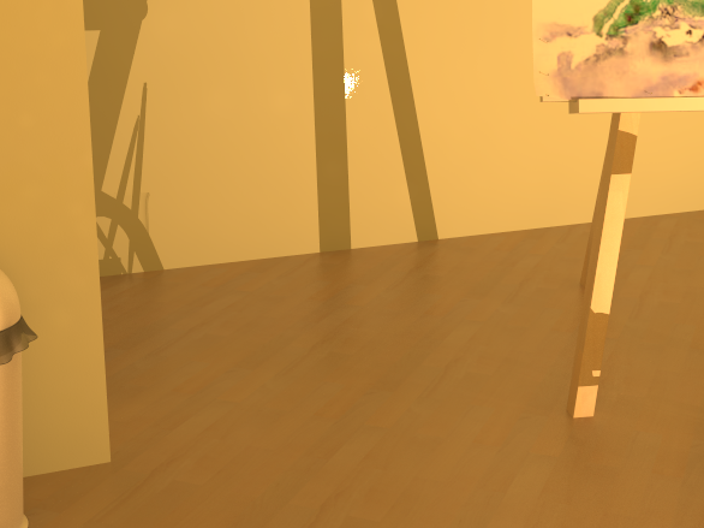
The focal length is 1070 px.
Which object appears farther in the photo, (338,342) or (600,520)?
(338,342)

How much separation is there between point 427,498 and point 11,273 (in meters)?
0.94

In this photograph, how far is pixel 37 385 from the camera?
7.22 feet

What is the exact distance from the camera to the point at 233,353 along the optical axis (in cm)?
293

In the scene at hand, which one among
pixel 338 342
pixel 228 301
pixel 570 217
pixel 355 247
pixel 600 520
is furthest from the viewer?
pixel 570 217

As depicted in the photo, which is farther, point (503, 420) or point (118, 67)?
point (118, 67)

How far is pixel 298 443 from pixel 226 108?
1.59 meters

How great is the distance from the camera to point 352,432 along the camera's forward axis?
2441mm

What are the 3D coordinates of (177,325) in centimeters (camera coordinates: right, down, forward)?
(-51, 18, 315)

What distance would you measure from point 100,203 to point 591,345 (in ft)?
5.91

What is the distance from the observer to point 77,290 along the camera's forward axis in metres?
2.18

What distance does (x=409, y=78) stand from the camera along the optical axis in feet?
12.7

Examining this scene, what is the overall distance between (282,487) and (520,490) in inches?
19.0

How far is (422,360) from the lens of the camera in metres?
2.87

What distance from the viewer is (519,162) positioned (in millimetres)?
4145

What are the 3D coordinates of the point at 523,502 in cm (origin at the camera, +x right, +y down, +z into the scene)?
(34, 47, 213)

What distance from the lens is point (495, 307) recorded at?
330 centimetres

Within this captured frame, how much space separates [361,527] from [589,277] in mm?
860

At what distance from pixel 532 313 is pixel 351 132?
103 cm

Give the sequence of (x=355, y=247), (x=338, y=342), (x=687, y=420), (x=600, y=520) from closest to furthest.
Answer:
1. (x=600, y=520)
2. (x=687, y=420)
3. (x=338, y=342)
4. (x=355, y=247)

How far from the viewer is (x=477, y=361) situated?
9.39ft

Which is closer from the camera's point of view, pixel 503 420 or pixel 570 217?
pixel 503 420

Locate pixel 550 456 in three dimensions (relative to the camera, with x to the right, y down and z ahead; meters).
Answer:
(0.43, 0.42, 2.32)
